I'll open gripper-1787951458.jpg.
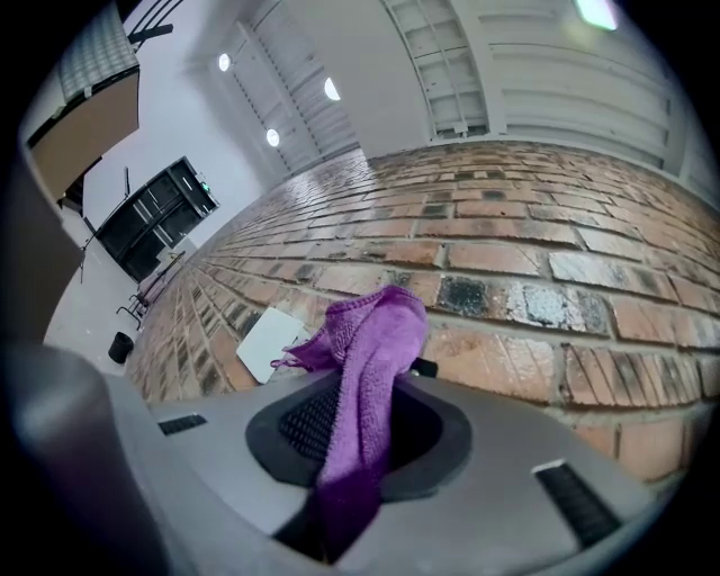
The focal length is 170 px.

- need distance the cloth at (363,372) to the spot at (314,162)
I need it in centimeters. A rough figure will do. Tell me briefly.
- Just about 554 cm.
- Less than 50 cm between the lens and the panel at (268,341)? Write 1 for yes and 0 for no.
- 1
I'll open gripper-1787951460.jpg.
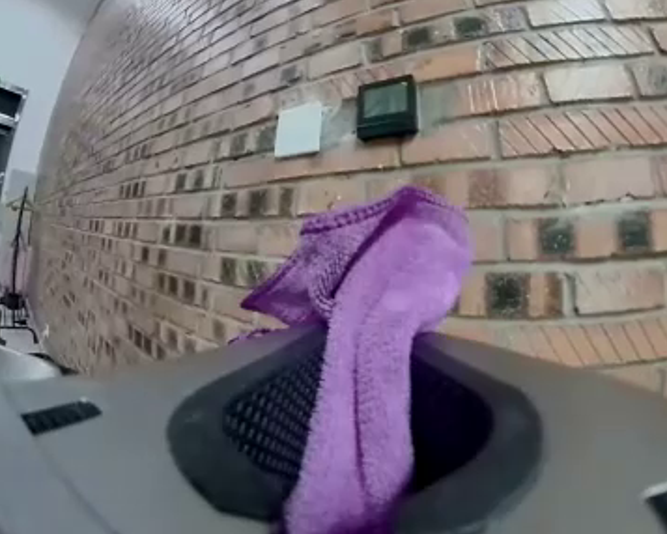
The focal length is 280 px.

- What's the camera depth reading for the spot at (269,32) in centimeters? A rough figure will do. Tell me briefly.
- It's roughly 48 cm from the lens.
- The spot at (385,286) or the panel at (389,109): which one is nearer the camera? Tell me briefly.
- The spot at (385,286) is nearer the lens.
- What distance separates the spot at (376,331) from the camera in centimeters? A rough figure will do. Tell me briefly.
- 10 cm, roughly.
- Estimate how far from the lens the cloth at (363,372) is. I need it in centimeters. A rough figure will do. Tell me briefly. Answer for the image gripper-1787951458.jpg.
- I'd estimate 9 cm.
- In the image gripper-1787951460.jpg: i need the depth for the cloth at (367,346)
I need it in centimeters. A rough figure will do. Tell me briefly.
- The camera is 10 cm from the cloth at (367,346).
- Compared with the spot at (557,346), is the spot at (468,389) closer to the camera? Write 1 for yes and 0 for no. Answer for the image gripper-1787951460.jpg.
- 1
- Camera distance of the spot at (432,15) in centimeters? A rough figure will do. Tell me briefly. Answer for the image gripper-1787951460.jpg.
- 30 cm.
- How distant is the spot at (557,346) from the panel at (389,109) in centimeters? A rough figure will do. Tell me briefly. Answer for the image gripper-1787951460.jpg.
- Somewhere around 36 cm.
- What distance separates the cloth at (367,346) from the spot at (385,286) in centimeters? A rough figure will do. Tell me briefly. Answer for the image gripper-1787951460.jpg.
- Around 2 cm, point to point.
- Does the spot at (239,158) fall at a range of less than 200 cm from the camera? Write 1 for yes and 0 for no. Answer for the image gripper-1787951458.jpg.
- 0
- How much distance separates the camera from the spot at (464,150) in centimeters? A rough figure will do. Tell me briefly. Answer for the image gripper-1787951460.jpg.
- Maybe 30 cm.
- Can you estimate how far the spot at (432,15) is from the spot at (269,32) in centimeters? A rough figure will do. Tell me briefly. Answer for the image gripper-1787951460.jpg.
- approx 38 cm
